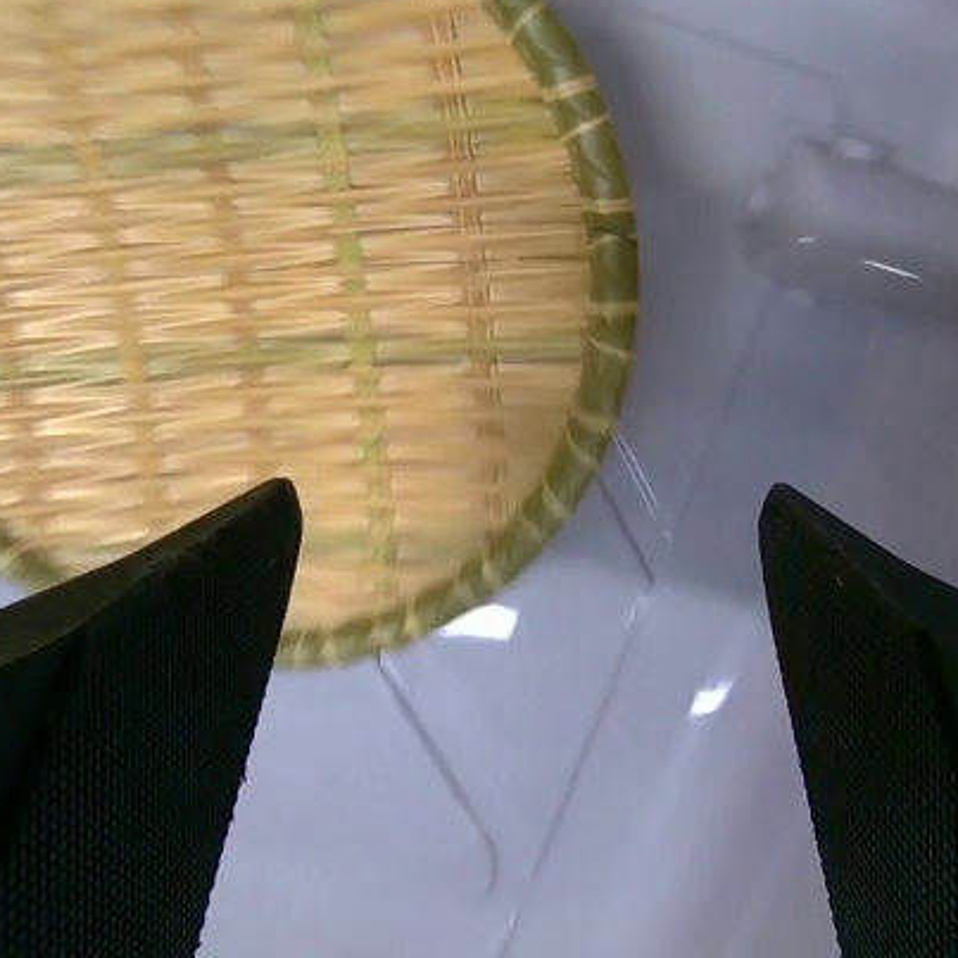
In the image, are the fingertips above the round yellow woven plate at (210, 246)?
no
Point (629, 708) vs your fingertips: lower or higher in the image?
lower
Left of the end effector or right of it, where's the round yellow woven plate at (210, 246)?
left
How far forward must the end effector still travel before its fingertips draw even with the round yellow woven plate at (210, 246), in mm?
65
